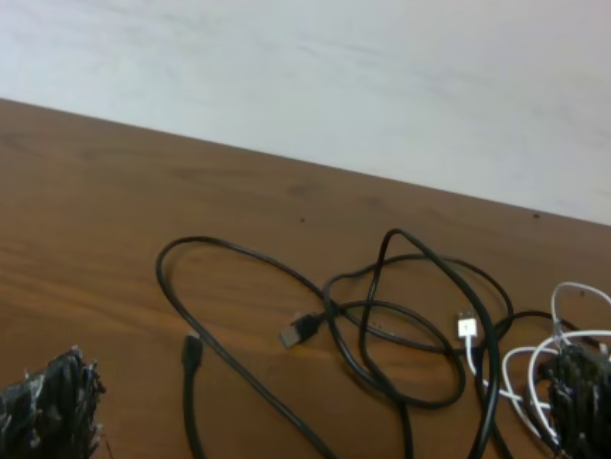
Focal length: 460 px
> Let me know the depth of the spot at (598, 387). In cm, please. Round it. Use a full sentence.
Relative to the camera, the spot at (598, 387) sits at a depth of 8 cm.
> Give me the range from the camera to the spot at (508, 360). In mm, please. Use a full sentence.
The spot at (508, 360) sits 360 mm from the camera.
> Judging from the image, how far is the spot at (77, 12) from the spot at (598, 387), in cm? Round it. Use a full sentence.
As the crow flies, the spot at (77, 12) to the spot at (598, 387) is 63 cm.
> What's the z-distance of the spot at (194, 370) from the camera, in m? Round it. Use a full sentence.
Looking through the camera, the spot at (194, 370) is about 0.30 m away.
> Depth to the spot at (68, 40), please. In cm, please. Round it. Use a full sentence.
From the viewpoint of this photo, the spot at (68, 40) is 56 cm away.
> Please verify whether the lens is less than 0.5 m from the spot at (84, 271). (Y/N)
Y
